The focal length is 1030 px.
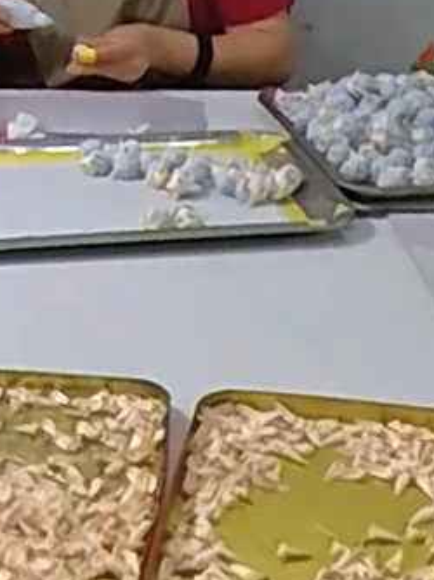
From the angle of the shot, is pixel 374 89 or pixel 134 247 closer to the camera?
pixel 134 247

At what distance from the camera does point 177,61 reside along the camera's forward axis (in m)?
1.283

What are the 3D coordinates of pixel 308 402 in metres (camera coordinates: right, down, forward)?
(0.053, 0.065, 0.623)

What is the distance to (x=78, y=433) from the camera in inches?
23.29

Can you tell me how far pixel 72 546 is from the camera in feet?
1.660

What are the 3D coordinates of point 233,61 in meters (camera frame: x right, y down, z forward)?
(0.022, -0.300, 1.344)

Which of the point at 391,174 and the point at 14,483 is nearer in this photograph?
the point at 14,483

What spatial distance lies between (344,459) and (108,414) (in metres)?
0.136

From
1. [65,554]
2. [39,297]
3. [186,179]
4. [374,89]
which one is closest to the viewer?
[65,554]

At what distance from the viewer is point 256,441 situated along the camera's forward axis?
590 millimetres

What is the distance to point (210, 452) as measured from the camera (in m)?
0.576

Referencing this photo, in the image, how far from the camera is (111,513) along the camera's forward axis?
1.731 ft

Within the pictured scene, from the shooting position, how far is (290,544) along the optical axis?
51.9 centimetres

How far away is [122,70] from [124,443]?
74.7 cm

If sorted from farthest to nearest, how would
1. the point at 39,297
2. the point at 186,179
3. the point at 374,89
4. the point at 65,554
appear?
1. the point at 374,89
2. the point at 186,179
3. the point at 39,297
4. the point at 65,554

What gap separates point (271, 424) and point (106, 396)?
0.100 meters

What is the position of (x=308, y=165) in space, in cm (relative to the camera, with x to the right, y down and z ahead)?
(8.9, -12.1, 100.9)

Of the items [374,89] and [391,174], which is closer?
[391,174]

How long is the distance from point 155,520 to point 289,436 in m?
0.109

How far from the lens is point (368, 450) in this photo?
23.20 inches

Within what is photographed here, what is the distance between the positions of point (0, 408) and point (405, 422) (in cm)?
23.5

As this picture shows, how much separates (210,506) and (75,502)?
69 mm

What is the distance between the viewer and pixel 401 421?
614 millimetres
